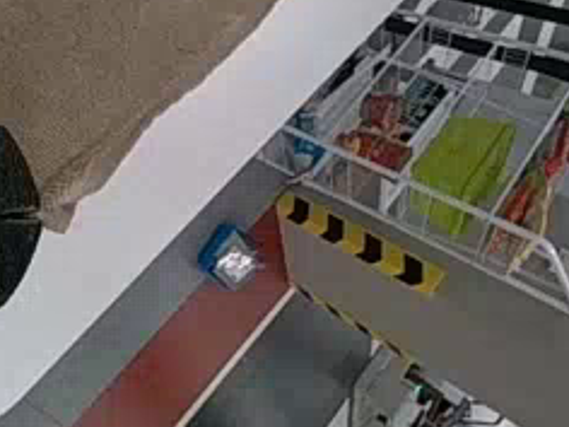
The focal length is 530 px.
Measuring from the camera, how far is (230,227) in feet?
7.036

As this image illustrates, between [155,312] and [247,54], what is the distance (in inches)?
68.06

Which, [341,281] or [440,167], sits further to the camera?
[341,281]

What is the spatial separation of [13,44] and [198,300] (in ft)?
6.922

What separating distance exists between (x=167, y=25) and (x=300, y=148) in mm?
1420

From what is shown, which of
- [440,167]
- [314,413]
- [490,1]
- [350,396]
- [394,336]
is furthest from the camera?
[350,396]

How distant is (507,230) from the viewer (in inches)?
61.21

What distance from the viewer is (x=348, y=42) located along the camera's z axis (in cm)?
63.4

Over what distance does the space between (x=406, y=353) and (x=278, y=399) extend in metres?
1.570

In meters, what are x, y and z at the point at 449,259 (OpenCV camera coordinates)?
(0.661, 0.187, 2.237)

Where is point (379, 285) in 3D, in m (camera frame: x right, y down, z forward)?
(0.421, 0.329, 2.459)

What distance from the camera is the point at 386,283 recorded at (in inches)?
94.76

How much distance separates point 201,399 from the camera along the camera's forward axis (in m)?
2.809

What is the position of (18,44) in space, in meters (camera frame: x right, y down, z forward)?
(-0.157, -0.100, 0.289)

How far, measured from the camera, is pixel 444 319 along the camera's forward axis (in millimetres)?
2313

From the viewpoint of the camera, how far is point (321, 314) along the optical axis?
12.827 ft

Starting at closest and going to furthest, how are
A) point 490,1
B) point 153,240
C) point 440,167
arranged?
point 153,240 < point 440,167 < point 490,1

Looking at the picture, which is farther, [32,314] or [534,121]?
[534,121]

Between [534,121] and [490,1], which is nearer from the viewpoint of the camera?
[534,121]

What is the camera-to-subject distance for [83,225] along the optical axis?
0.402 metres

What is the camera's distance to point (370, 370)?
6518mm

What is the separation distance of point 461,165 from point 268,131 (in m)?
1.209

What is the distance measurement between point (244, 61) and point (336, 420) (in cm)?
637.9
